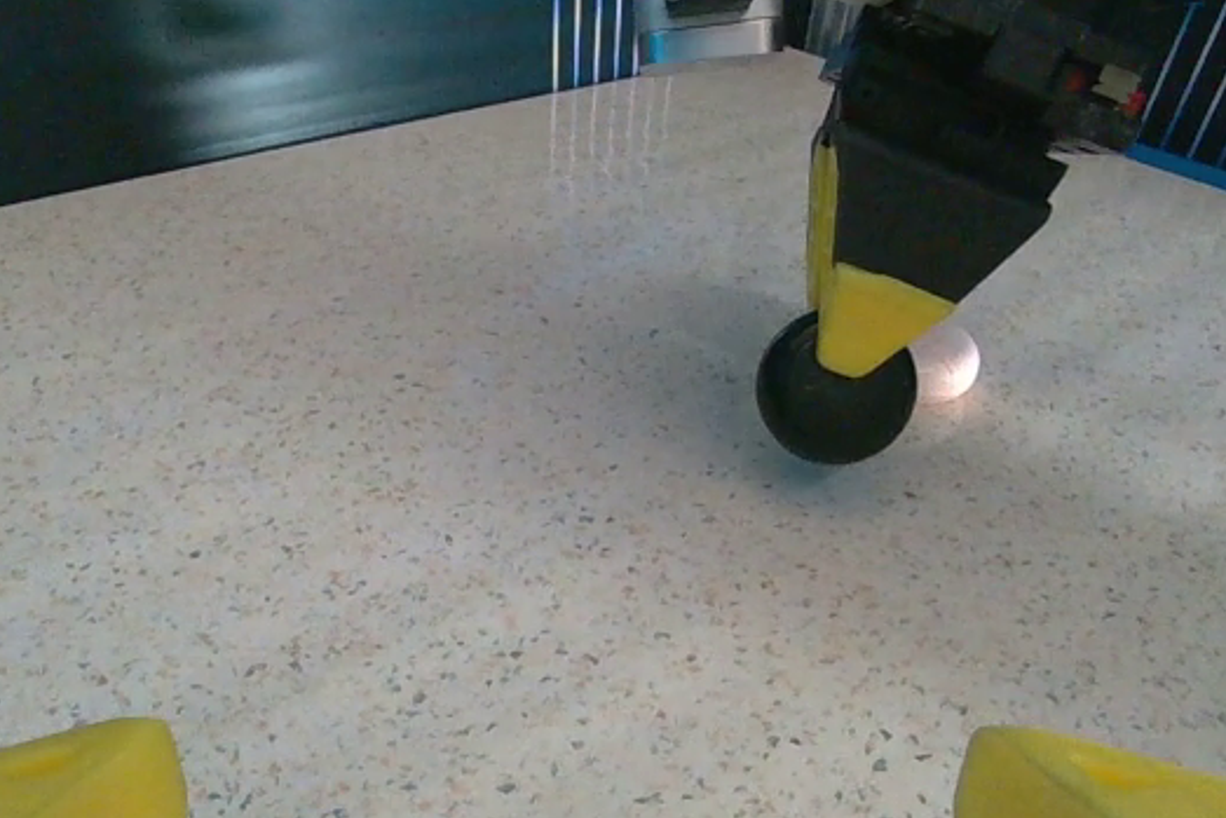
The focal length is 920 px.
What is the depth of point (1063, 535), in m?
0.297
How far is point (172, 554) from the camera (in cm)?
27.9
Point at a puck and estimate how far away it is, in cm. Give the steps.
Pixel: (835, 399)
Opposite edges: (760, 366), (906, 426)
Span in the image = √((906 - 760)² + (426 - 366)²) = 158 px
Physical span ≈ 4.8 cm
Distance = focal length × physical span / span in the image = 920 × 4.8 / 158 = 27.9 cm
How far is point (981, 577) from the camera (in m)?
0.280
